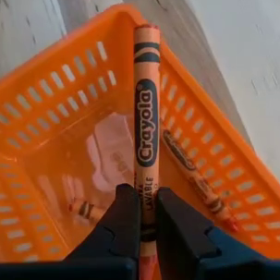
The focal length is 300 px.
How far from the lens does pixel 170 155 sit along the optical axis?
0.18m

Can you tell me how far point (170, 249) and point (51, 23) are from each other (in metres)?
0.19

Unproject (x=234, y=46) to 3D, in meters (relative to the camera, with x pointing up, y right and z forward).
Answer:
(0.061, 0.061, 0.201)

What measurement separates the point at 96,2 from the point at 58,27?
3.2 cm

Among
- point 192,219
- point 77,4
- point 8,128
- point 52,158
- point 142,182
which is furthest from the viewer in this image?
point 77,4

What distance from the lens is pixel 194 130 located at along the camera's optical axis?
15.0 centimetres

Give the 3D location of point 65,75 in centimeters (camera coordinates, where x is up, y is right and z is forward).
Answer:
(3.4, -3.9, 15.5)

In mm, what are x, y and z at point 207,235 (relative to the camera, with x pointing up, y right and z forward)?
(-22, 16, 70)

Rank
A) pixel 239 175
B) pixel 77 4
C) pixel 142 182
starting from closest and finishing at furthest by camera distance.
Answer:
1. pixel 142 182
2. pixel 239 175
3. pixel 77 4

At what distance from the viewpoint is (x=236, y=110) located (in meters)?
0.19

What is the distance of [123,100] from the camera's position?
0.19m

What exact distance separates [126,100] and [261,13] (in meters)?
0.11

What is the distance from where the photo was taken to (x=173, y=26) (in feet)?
0.68

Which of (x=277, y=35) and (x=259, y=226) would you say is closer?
(x=259, y=226)

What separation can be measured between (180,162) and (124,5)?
0.09 m

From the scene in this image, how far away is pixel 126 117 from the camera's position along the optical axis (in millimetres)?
188

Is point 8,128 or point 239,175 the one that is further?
point 8,128

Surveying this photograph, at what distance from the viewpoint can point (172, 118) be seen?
16.4 cm

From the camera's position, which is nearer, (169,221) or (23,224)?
(169,221)

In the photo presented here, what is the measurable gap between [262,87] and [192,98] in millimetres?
81

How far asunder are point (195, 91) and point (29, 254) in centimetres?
10.6

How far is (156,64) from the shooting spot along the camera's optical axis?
100mm

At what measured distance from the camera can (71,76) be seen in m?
0.16
